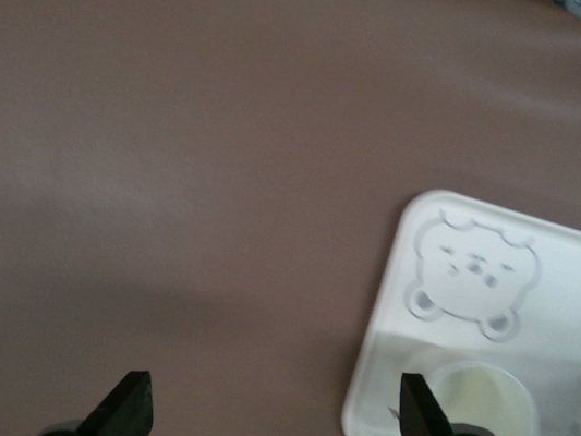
depth at point (567, 103) = 0.345m
point (253, 166) depth from viewpoint = 0.351m
depth of the tray at pixel (559, 285) = 0.334m
point (458, 52) distance to camera = 0.351m
